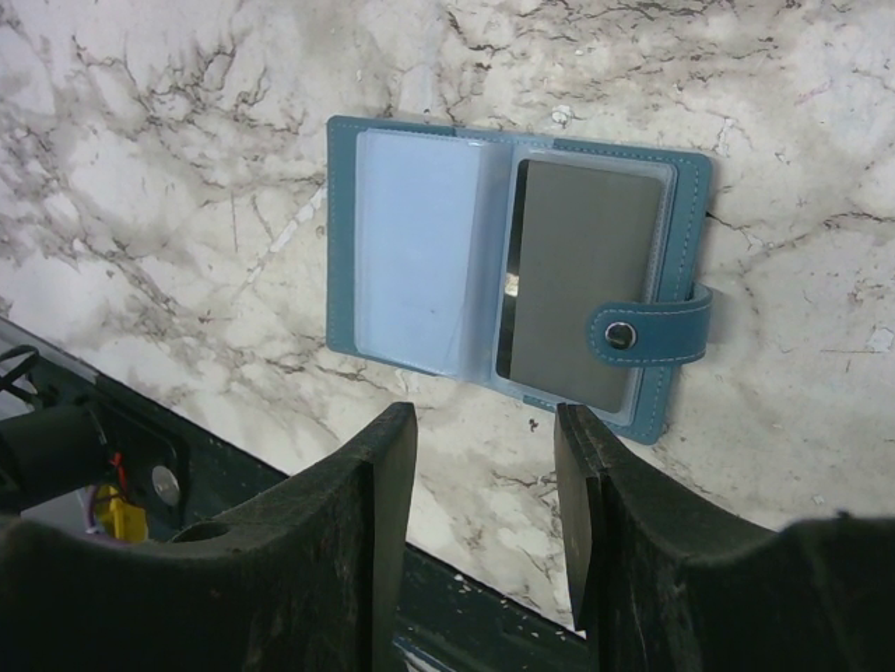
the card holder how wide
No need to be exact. 10 centimeters
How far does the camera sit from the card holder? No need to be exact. 23 centimeters
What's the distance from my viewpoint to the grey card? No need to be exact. 21 centimeters
